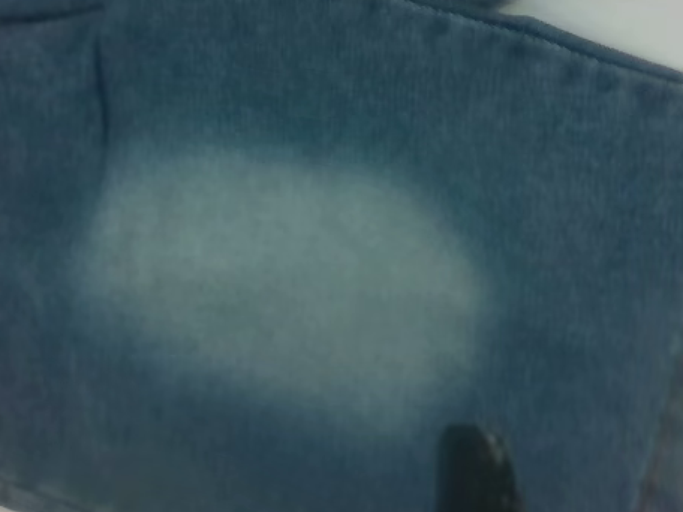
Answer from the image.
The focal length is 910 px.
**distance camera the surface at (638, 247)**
That's 318 mm.

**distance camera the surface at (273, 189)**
That's 356 mm.

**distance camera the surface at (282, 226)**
That's 353 mm.

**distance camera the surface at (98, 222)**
That's 380 mm.

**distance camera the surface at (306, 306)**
That's 347 mm.

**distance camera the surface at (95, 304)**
That's 377 mm.

